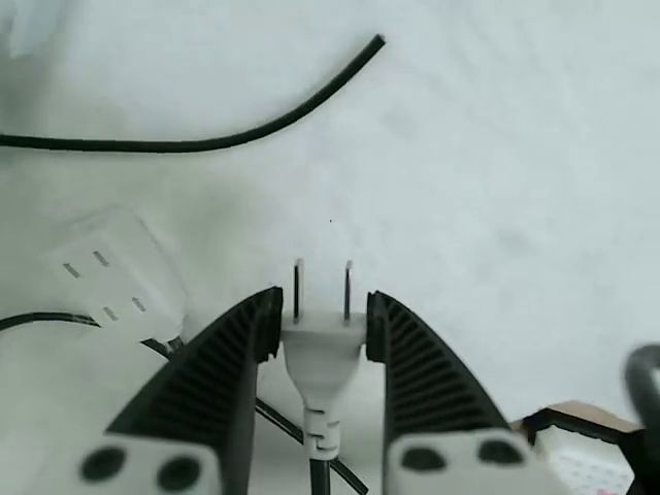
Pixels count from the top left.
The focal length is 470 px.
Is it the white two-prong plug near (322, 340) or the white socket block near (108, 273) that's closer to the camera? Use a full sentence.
In the depth comparison of the white two-prong plug near (322, 340) and the white socket block near (108, 273), the closer one is the white two-prong plug.
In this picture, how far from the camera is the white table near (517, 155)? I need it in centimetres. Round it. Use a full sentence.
From the look of it, the white table near (517, 155) is 16 centimetres from the camera.
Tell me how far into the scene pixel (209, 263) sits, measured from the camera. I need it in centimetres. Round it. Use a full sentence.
Along the camera's viewing axis, pixel (209, 263) is 19 centimetres out.
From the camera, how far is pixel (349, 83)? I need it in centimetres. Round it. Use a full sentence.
Looking through the camera, pixel (349, 83) is about 15 centimetres away.
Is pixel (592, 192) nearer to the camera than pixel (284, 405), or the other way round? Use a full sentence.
Looking at pixel (284, 405) and pixel (592, 192), what sits nearer the lens is pixel (592, 192).
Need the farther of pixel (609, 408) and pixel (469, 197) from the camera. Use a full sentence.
Of pixel (609, 408) and pixel (469, 197), the one with the larger depth is pixel (609, 408).
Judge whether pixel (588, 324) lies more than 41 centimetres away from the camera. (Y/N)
N
